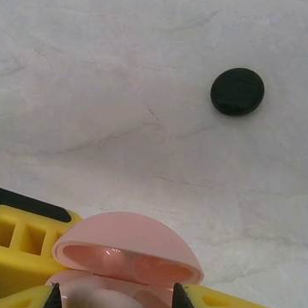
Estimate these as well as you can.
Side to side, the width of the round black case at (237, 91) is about 4.8 centimetres.
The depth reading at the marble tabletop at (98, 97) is 38.9 centimetres.
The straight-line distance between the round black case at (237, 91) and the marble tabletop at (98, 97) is 15.1 centimetres.
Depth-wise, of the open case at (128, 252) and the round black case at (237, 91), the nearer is the open case.
